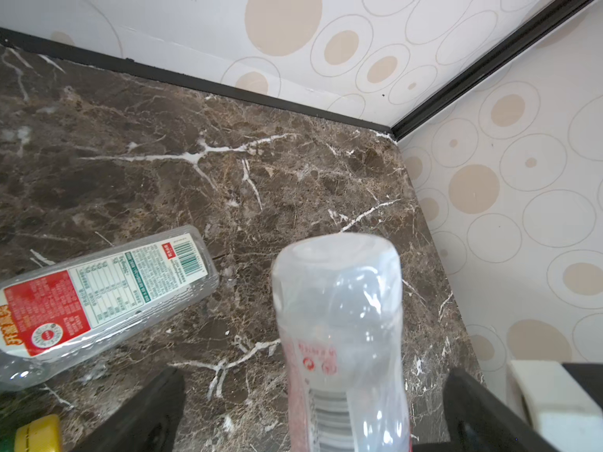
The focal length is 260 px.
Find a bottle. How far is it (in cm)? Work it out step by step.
Position in the image: (49, 318)
Endpoints: (50, 265), (87, 358)
Size in the image = sqrt((87 - 50)**2 + (358 - 265)**2) = 100 px
True size ~ 6.0 cm
Distance from the camera = focal length * true size / size in the image = 260 * 6.0 / 100 = 15.6 cm
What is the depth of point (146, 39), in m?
0.312
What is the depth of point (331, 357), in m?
0.106
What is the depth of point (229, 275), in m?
0.293
